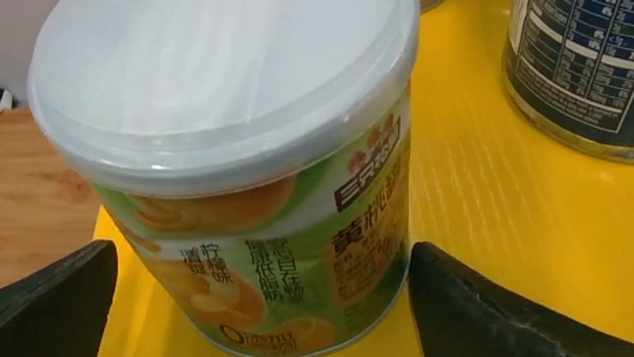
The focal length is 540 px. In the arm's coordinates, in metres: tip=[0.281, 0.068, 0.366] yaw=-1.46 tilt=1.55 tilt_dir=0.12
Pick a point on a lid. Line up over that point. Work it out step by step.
Lid: at (240, 41)
Spot straight below the gripper: (261, 256)
Error right in the picture ≈ 0.012 m (as if seen from straight overhead; perspective puts the point's pixel left of the landing spot)
Error up in the picture ≈ -0.003 m
Picture right, in the arm's axes = (cos(yaw), sin(yaw)) = (cos(-1.46), sin(-1.46)) = (0.111, -0.994)
Picture up, in the arm's axes = (-sin(yaw), cos(yaw)) = (0.994, 0.111)
Move = error right × picture right + error up × picture up = 0.012 × (0.111, -0.994) + (-0.003) × (0.994, 0.111) = (-0.002, -0.012) m
Target = tip + move = (0.281, 0.068) + (-0.002, -0.012) = (0.279, 0.056) m
Length of the move = √((-0.002)² + (-0.012)²) = 0.012 m
Already lined up (within 0.02 m)? 0.012 < 0.02, so yes
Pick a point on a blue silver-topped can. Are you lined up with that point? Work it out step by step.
Blue silver-topped can: at (615, 51)
Spot straight below the gripper: (261, 256)
Error right in the picture ≈ 0.099 m
Error up in the picture ≈ 0.035 m
Picture right, in the arm's axes = (cos(yaw), sin(yaw)) = (cos(-1.46), sin(-1.46)) = (0.111, -0.994)
Picture up, in the arm's axes = (-sin(yaw), cos(yaw)) = (0.994, 0.111)
Move = error right × picture right + error up × picture up = 0.099 × (0.111, -0.994) + 0.035 × (0.994, 0.111) = (0.046, -0.095) m
Target = tip + move = (0.281, 0.068) + (0.046, -0.095) = (0.327, -0.027) m
Length of the move = √(0.046² + (-0.095)²) = 0.106 m
Lined up (within 0.02 m)? 0.106 ≥ 0.02, so no
